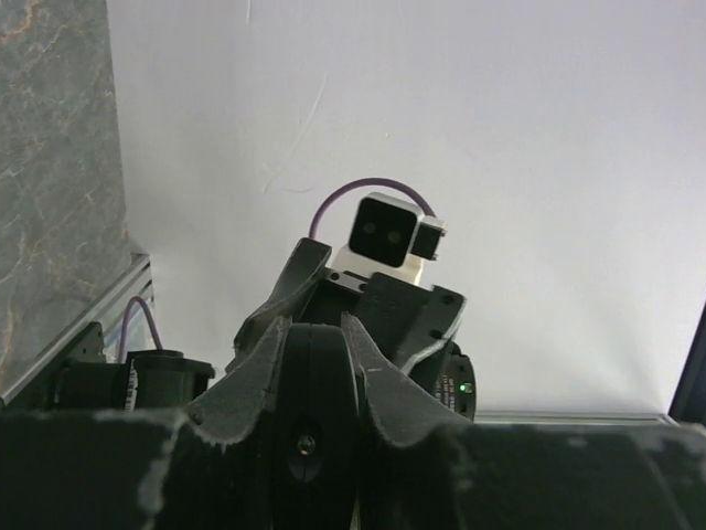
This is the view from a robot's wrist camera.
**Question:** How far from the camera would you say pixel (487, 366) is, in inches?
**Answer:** 33.7 inches

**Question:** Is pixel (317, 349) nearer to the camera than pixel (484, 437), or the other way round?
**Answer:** pixel (484, 437)

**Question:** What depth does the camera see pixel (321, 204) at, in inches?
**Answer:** 28.6 inches

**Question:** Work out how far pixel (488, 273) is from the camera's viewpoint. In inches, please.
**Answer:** 31.1 inches

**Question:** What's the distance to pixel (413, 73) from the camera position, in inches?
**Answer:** 26.4 inches

